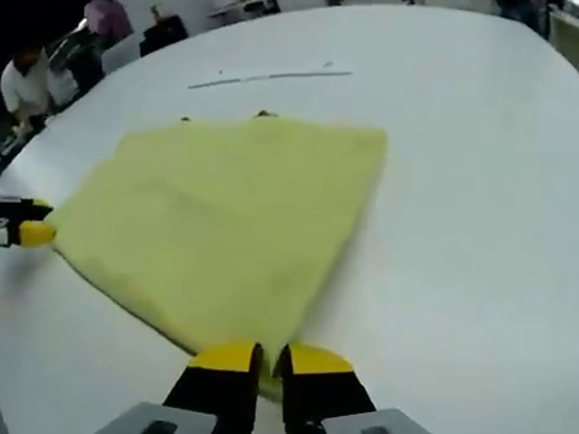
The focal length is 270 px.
Please give distance of the point at [83, 357] from the point at [67, 160]. Give it in meters. A rough figure will do.
0.47 m
Depth comparison between the point at [204, 413] and the point at [83, 357]: which is farther?
the point at [83, 357]
How far back from the lens is the point at [410, 340], in meters? A rough figure will do.
0.12 m
Need depth of the point at [452, 186] from the camera. Give it in meters. A rough figure will do.
0.17 m
Is the point at [423, 156] more than 0.08 m from where the picture was taken? Yes or no?
yes
I need to know if the point at [414, 212] is closer than 0.38 m to the camera. Yes or no?
yes
How far does the point at [67, 160] lie from the point of view of this shot, in meters? A rough figure will do.
0.42 m
